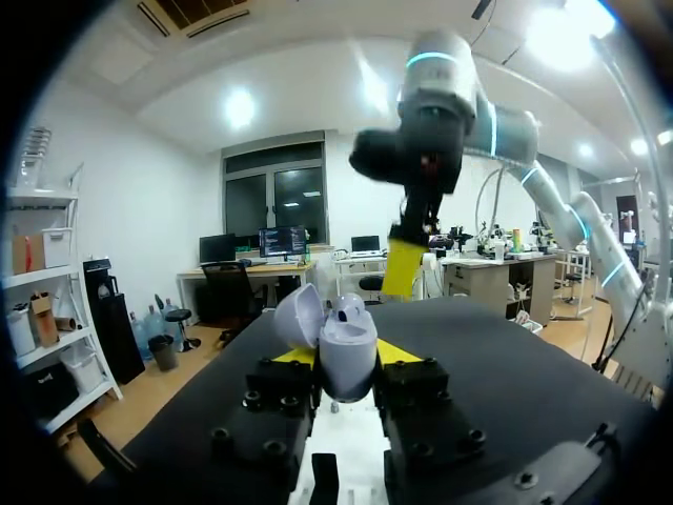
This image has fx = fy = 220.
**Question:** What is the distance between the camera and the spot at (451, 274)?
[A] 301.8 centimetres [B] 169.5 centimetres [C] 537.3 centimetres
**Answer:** B

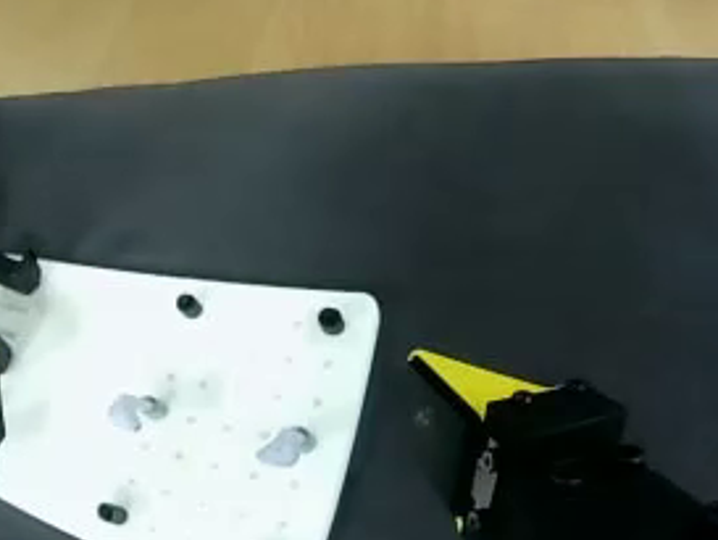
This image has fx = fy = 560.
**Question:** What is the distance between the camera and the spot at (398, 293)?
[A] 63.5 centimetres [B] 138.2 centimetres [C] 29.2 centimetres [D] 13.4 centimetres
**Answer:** C

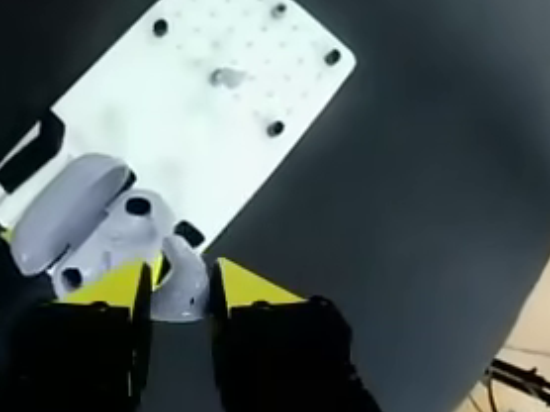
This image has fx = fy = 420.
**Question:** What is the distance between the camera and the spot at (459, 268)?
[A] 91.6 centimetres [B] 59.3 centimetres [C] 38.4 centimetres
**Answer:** C

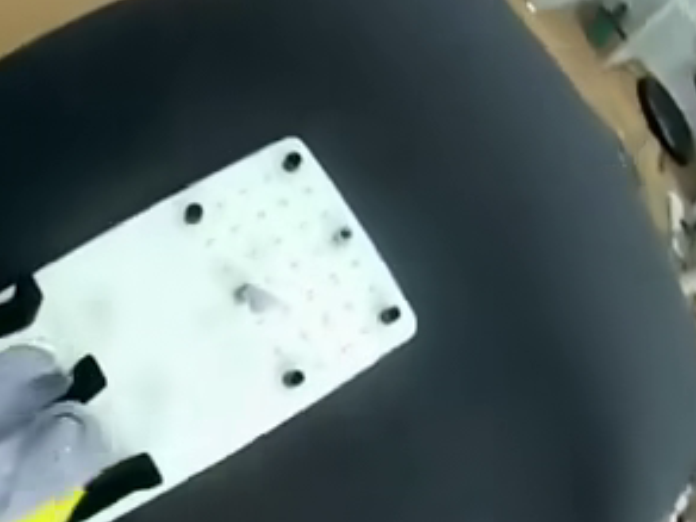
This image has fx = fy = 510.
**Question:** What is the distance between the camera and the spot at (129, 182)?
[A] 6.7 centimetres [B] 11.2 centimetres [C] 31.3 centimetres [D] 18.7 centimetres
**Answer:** C

